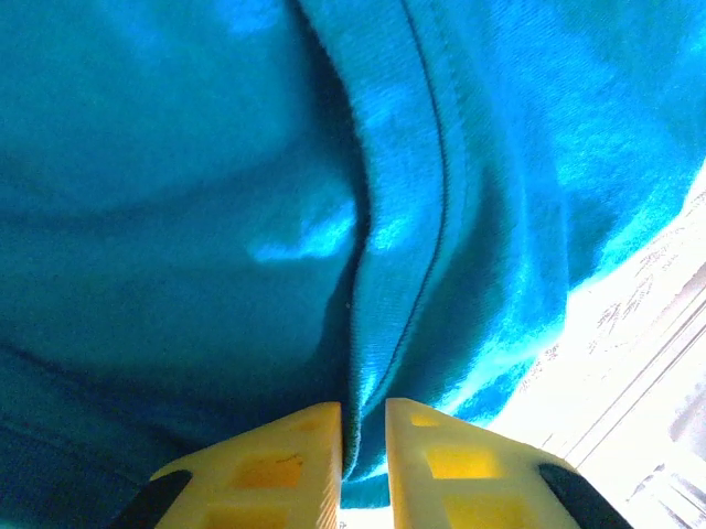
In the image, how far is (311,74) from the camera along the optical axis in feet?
0.222

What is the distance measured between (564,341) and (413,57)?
15.8 cm

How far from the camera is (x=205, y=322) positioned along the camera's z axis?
0.078 metres

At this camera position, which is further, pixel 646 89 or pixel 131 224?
pixel 646 89

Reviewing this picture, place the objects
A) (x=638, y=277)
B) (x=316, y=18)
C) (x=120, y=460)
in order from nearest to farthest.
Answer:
1. (x=316, y=18)
2. (x=120, y=460)
3. (x=638, y=277)

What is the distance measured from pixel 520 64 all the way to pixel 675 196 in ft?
0.209

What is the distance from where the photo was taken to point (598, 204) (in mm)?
105

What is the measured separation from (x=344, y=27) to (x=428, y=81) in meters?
0.017

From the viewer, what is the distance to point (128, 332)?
7.4cm

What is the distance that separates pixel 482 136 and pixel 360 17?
0.103 feet

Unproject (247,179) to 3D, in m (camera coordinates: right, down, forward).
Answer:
(-0.018, -0.014, 0.070)

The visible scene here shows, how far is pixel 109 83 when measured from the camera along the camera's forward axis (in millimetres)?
58

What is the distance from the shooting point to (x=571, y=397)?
0.710 ft

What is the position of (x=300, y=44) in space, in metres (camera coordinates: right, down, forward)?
(-0.009, -0.034, 0.065)

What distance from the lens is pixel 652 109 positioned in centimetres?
9.7

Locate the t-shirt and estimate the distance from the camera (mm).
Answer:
[221, 220], 71 mm

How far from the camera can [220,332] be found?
0.264ft

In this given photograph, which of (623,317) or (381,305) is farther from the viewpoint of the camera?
(623,317)
